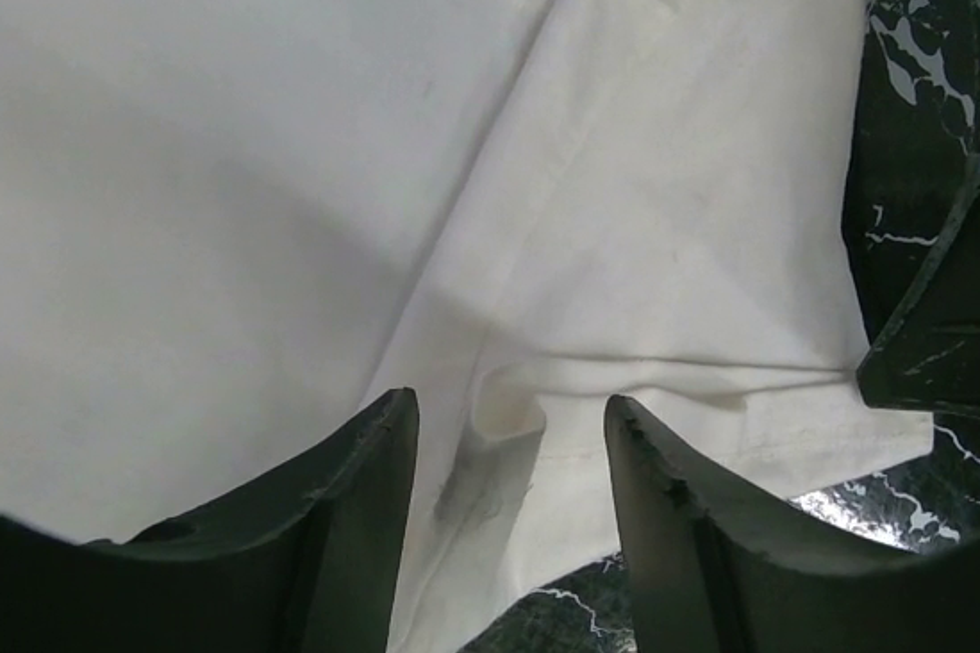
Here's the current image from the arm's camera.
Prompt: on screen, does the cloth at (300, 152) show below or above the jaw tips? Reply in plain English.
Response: The cloth at (300, 152) appears above the jaw tips in the photo.

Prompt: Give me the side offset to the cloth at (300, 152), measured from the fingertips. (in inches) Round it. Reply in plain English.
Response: The off-center distance of the cloth at (300, 152) from the gripper centerline is 2 in left.

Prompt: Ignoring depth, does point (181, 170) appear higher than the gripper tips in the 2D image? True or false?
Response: True.

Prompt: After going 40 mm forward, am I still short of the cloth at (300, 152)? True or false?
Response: True.

